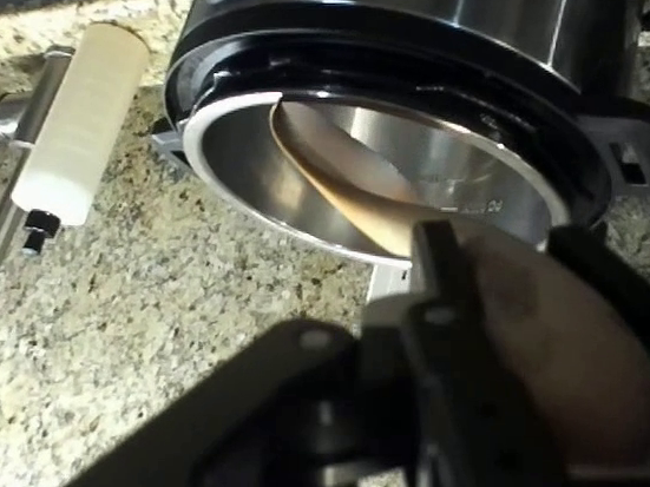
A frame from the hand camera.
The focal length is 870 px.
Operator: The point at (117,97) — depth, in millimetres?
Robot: Depth: 783 millimetres.
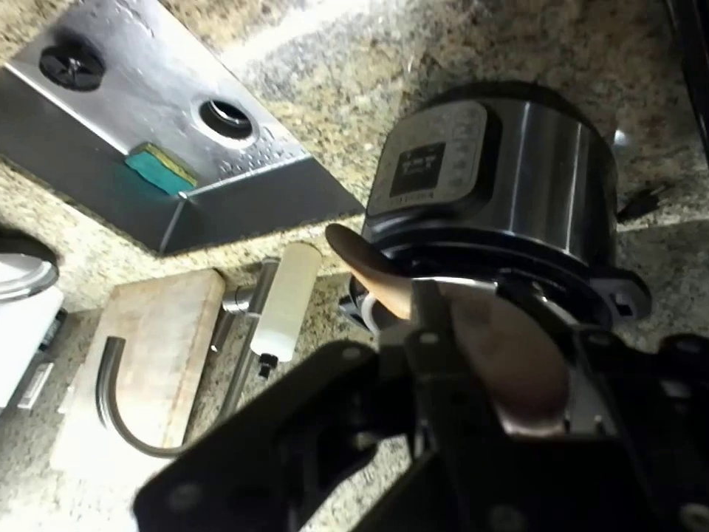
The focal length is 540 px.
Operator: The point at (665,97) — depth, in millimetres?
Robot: Depth: 459 millimetres.
